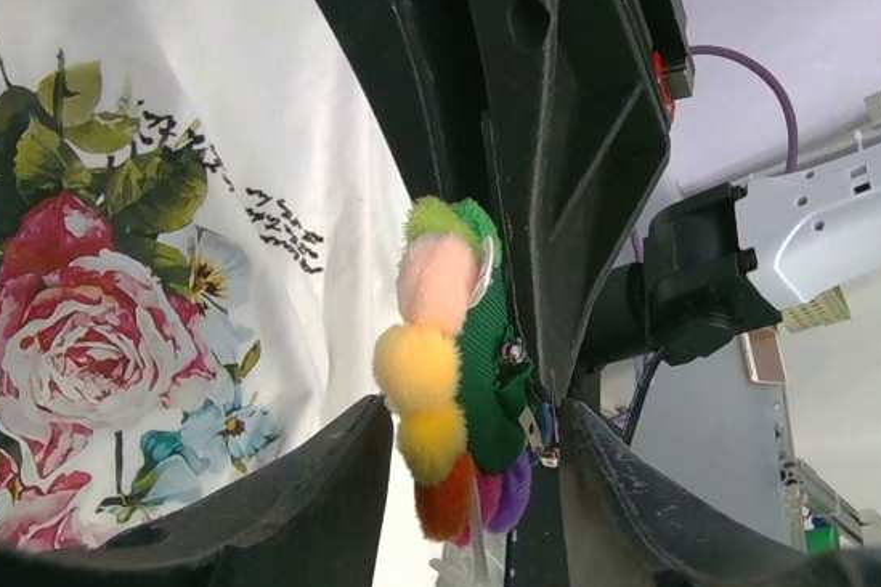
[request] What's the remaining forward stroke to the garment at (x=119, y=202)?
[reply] Approximately 4.8 inches.
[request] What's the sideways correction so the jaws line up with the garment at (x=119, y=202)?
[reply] Left: 5.5 inches.
